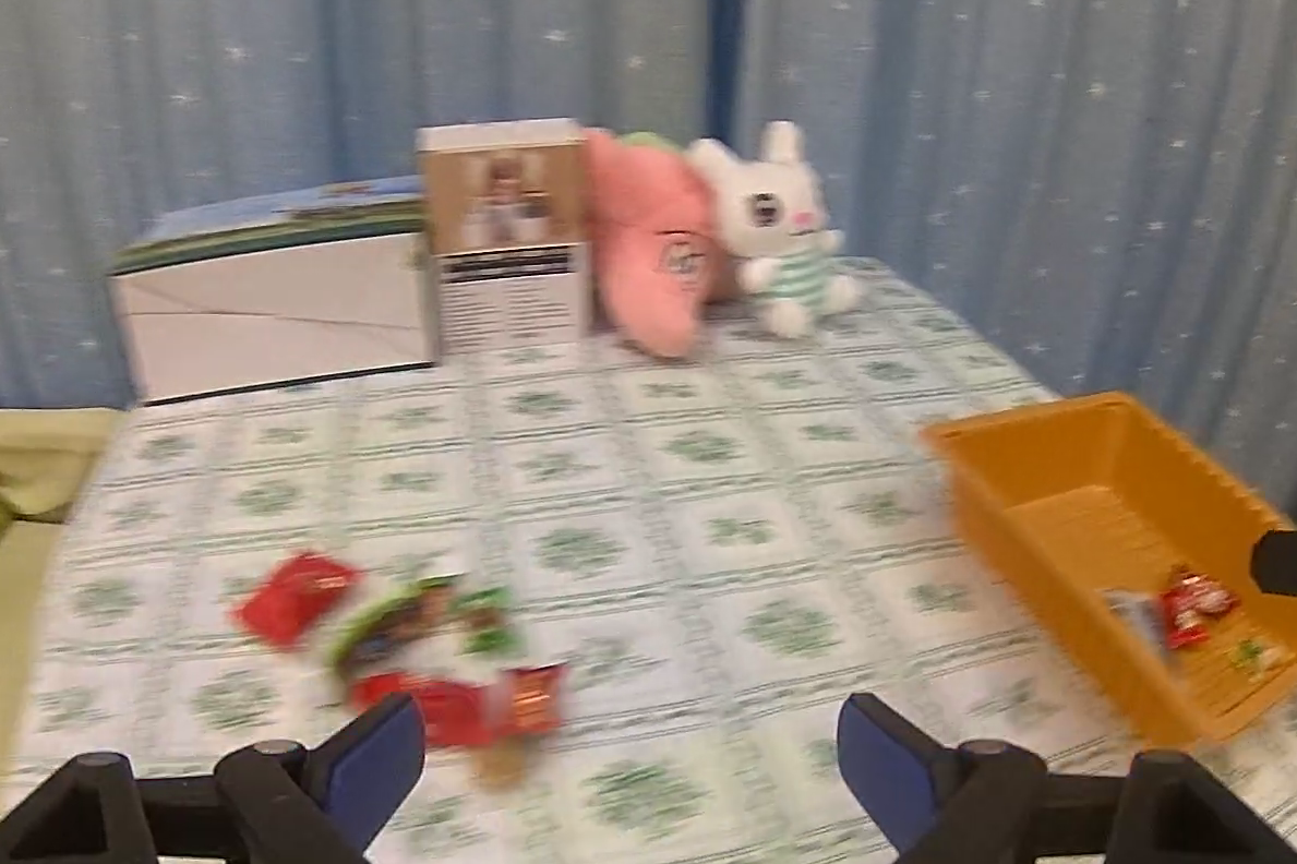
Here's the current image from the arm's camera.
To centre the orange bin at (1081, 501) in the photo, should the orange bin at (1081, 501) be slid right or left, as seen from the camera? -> Left
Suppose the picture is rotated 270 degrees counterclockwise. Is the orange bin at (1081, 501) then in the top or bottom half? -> Bottom
